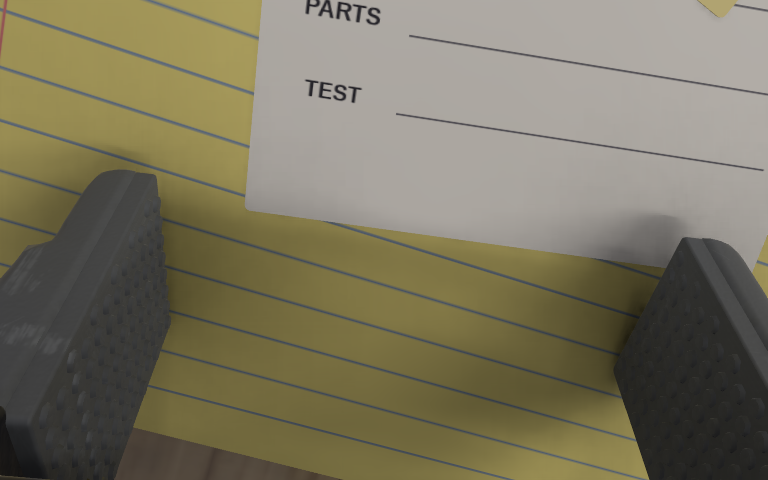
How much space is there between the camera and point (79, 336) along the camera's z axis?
87mm

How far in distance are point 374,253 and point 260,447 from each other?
5.5 centimetres

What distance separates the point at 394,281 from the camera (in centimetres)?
13.7

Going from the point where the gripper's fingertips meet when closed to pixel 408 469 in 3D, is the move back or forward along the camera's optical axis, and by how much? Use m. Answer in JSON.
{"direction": "forward", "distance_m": 0.024}

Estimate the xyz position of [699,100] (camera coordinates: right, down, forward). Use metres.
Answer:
(0.058, -0.026, 0.124)

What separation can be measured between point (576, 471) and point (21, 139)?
13.8 cm

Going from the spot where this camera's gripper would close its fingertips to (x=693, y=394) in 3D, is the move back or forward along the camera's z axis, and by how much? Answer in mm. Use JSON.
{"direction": "back", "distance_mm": 17}

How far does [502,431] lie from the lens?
0.499 feet

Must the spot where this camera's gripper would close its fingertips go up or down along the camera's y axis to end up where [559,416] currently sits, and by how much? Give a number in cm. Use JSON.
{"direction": "down", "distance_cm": 3.2}

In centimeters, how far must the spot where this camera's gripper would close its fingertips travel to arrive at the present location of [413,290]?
0.7

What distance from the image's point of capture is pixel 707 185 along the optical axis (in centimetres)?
13.0

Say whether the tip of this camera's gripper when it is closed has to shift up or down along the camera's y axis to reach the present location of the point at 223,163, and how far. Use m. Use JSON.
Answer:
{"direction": "up", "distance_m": 0.023}

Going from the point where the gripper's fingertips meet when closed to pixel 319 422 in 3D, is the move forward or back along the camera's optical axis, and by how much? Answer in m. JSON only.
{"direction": "forward", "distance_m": 0.019}

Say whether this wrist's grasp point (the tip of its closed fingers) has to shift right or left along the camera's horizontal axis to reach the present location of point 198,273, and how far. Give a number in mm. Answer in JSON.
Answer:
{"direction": "left", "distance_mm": 43}

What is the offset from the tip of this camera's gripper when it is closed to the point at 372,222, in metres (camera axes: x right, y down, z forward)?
(-0.008, -0.012, 0.000)

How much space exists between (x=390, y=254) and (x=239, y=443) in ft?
0.19

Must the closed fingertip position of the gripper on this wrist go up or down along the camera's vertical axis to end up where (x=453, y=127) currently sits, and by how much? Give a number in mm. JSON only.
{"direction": "up", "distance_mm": 29}

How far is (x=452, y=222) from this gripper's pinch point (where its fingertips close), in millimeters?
14

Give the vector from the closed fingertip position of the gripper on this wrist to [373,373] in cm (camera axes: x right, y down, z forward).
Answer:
(-0.8, 2.1, 1.4)

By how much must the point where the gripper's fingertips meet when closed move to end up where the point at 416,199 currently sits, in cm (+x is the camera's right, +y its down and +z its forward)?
(0.1, -1.6, -0.2)
